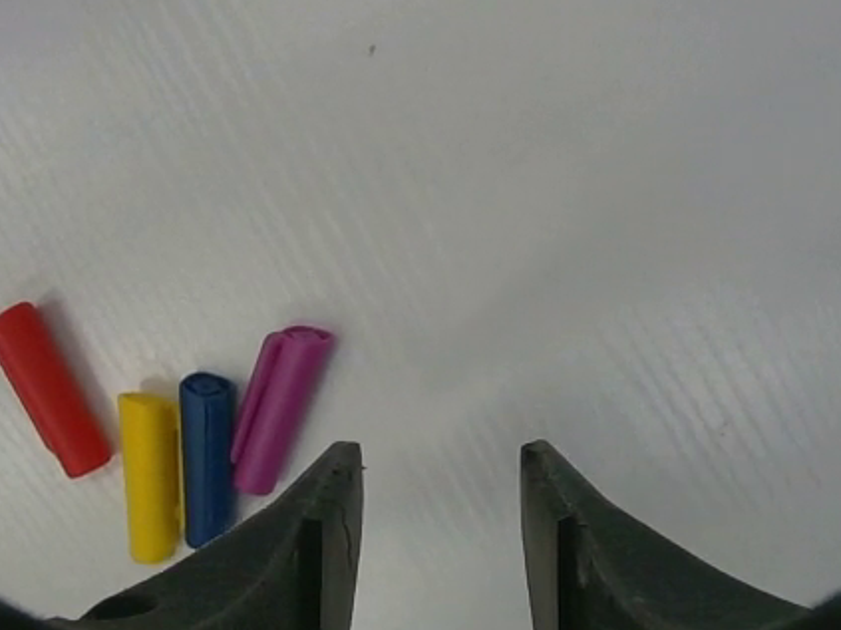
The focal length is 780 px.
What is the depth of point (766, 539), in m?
0.198
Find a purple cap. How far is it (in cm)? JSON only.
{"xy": [281, 386], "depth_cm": 17.9}
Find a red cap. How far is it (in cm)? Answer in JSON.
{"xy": [24, 346], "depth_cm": 17.6}
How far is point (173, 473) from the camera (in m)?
0.187
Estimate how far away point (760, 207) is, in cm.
18.0
